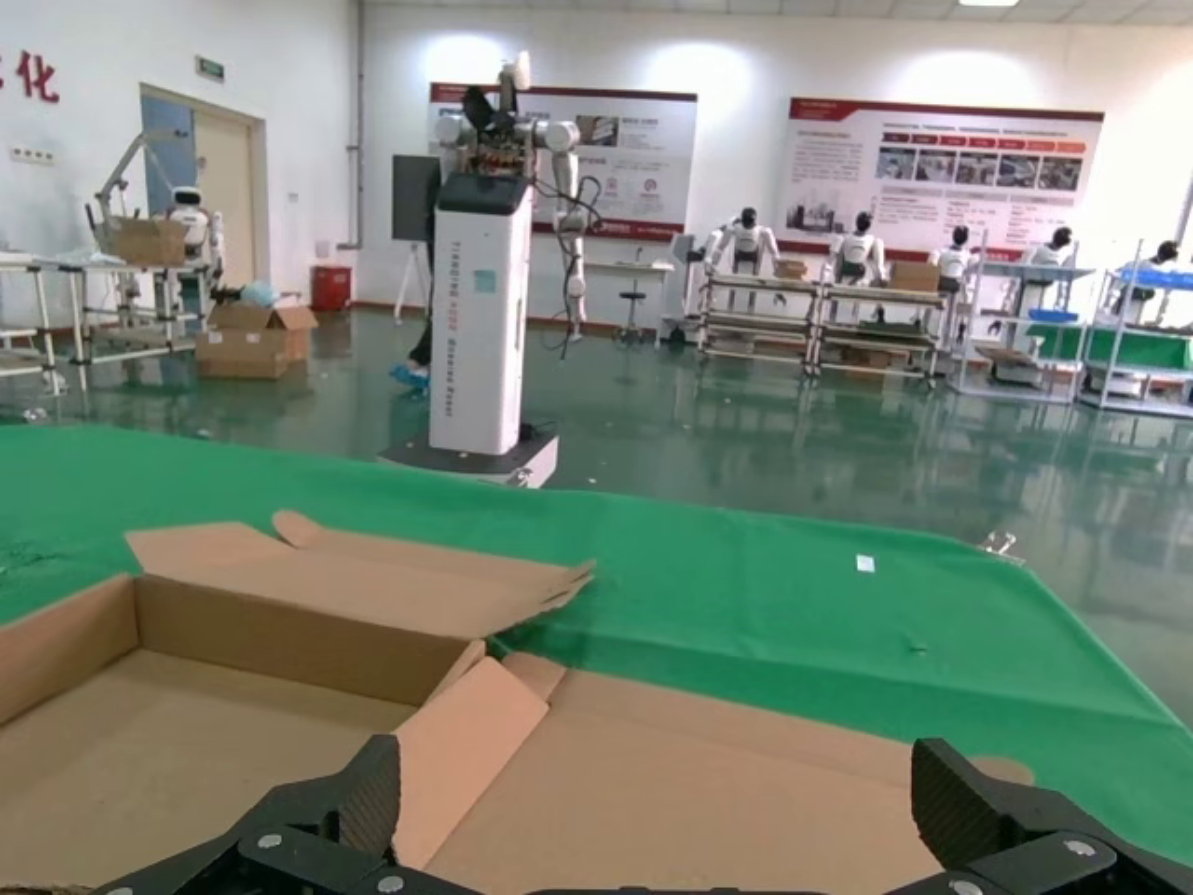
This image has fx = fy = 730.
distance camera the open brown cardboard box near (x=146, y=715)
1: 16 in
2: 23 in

1

